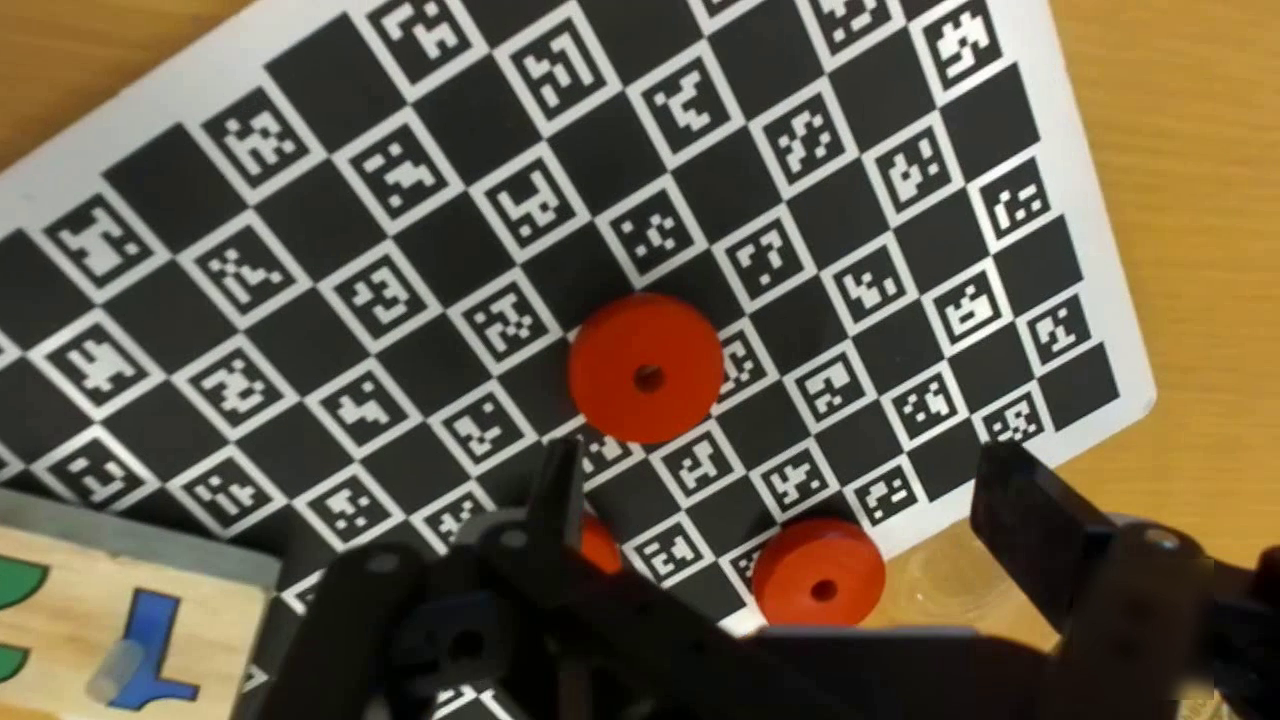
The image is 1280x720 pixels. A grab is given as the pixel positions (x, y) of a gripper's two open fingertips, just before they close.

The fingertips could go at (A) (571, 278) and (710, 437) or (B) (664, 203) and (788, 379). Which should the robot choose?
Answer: A

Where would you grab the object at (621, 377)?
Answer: [[529, 406], [758, 319]]

